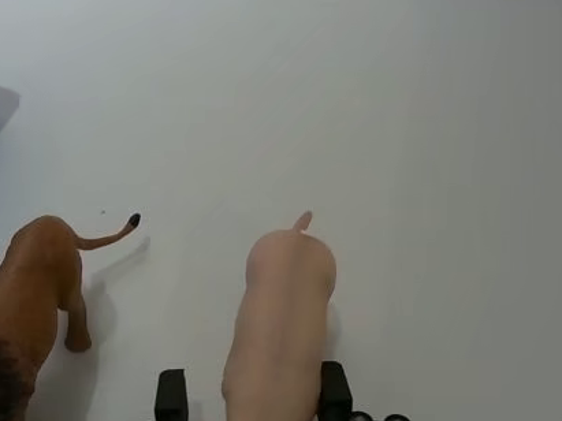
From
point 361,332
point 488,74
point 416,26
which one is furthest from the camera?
point 416,26

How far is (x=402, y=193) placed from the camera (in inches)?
10.12

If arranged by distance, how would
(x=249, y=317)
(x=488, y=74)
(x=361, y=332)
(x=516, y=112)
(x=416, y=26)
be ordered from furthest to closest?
1. (x=416, y=26)
2. (x=488, y=74)
3. (x=516, y=112)
4. (x=361, y=332)
5. (x=249, y=317)

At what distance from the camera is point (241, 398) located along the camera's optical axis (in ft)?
0.488

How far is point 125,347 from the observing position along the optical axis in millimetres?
190

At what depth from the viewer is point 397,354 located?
0.657 feet

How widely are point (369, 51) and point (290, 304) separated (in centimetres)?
21.6

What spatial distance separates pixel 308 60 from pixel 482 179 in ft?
0.398

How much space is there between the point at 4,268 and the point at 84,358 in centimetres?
5.1

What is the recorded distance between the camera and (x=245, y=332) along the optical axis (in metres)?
0.161

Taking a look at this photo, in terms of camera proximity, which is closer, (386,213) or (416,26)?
(386,213)

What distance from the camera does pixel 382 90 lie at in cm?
31.0

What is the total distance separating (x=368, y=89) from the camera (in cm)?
30.9

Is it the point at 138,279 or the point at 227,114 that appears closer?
the point at 138,279

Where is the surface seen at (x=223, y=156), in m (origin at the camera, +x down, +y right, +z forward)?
(-0.026, -0.028, 0.263)

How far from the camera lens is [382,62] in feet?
1.075

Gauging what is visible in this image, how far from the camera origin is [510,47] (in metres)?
0.349

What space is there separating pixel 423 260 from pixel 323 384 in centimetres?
9.2

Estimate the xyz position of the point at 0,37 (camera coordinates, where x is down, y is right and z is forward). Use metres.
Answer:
(-0.102, -0.165, 0.311)

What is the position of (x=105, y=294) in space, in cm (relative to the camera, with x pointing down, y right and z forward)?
(3.3, -6.8, 20.4)

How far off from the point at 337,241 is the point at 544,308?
8.6cm

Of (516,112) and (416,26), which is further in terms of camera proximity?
(416,26)

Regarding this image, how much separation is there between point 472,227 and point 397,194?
0.036m
